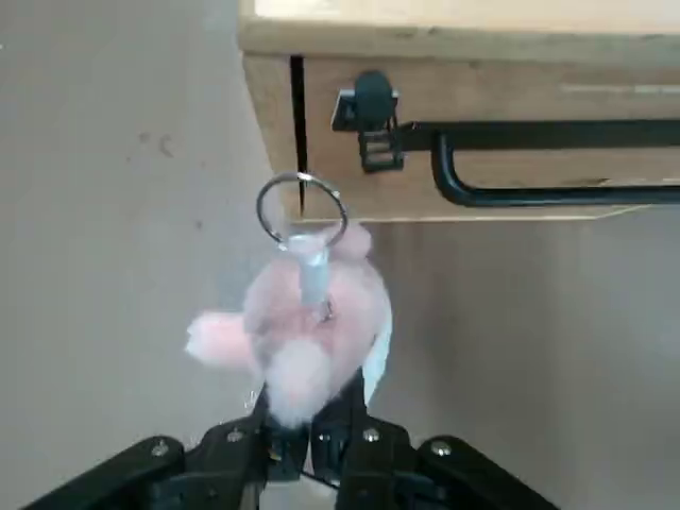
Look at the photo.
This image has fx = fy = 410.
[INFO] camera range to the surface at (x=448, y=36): 0.109 metres
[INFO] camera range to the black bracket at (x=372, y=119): 0.138 metres
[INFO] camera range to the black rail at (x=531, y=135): 0.188 metres
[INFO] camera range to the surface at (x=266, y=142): 0.188 metres
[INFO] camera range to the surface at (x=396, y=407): 0.424 metres
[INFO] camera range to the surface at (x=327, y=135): 0.185 metres
